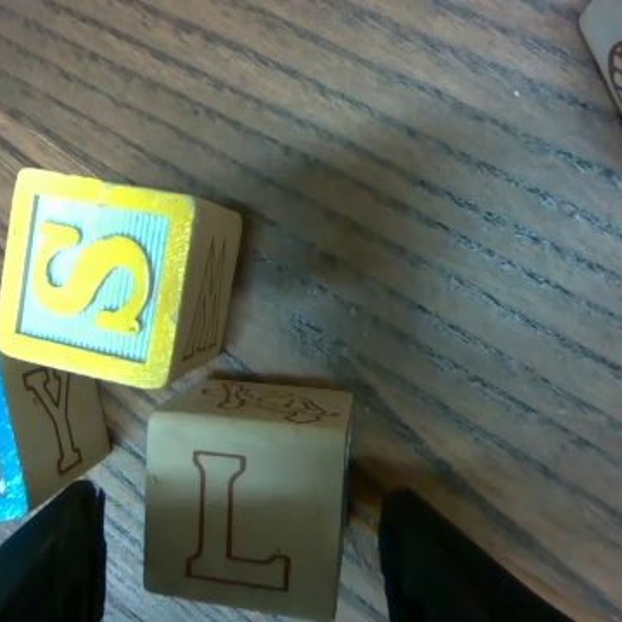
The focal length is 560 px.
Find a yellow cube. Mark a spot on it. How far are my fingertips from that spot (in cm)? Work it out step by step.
Where the fingertips would meet: at (254, 514), depth ≈ 9.5 cm
Yellow cube: at (120, 253), depth ≈ 8.5 cm
Ahead = object depth - fingertip depth = 8.5 - 9.5 = -1.0 cm
Right of the fingertips ≈ -2.0 cm
Down from the fingertips ≈ -4.3 cm
Total distance = √(ahead² + right² + down²) = √((-1.0)² + (-2.0)² + (-4.3)²) = 4.8 cm
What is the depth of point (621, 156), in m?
0.10
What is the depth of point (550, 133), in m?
0.10
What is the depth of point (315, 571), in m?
0.08
